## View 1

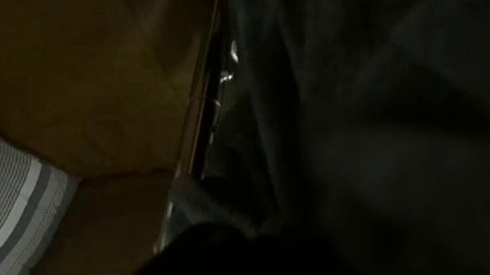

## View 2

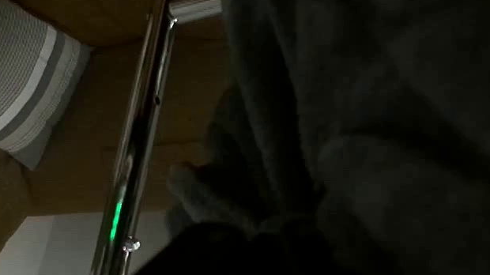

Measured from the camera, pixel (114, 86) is 123.3 centimetres away.
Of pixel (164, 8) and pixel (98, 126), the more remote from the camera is pixel (98, 126).
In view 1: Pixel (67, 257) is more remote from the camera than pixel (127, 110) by 19.3 centimetres.
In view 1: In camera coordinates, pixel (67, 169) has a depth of 109.3 centimetres.
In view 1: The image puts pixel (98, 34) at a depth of 77.0 centimetres.
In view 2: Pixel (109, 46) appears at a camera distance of 126.3 centimetres.
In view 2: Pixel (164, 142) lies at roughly 113.9 centimetres from the camera.
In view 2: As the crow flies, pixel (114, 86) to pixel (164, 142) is 19.2 centimetres.
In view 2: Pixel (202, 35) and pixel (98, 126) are 29.4 centimetres apart.
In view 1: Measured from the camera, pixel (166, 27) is 77.2 centimetres away.
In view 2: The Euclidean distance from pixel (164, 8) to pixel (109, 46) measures 76.0 centimetres.
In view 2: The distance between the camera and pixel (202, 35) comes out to 117.8 centimetres.
